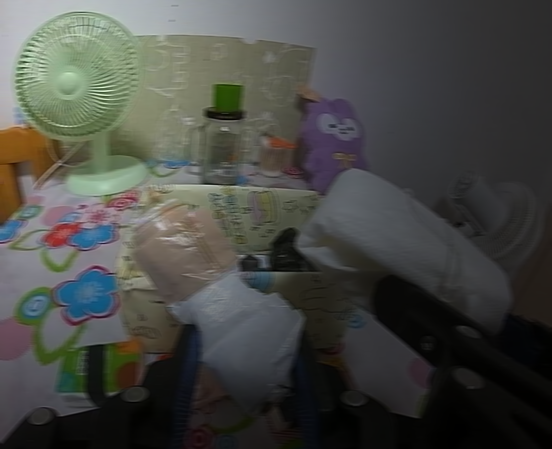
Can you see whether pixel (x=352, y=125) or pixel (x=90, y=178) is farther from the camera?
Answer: The farther one is pixel (x=352, y=125).
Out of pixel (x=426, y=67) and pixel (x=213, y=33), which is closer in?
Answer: The nearer one is pixel (x=213, y=33).
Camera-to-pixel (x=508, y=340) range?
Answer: Close to 9.1 cm.
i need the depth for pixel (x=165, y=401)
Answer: Pixel (x=165, y=401) sits about 6.9 cm away.
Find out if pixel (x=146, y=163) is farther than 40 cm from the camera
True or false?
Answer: True.
